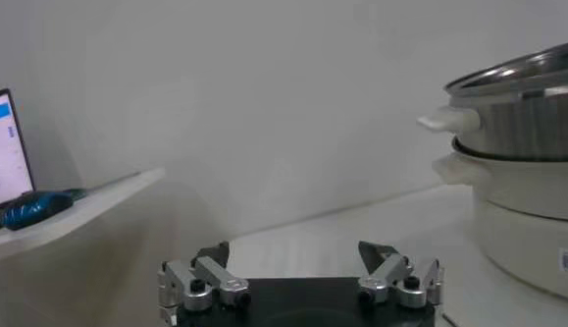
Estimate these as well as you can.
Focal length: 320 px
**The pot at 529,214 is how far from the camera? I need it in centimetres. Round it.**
31 cm.

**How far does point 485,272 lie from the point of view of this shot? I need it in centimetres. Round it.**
38 cm.

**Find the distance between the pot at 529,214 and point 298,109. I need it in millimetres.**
456 mm.

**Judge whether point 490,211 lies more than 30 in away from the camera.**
No.

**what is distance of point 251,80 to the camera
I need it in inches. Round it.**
27 in.

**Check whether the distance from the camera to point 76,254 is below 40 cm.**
No.

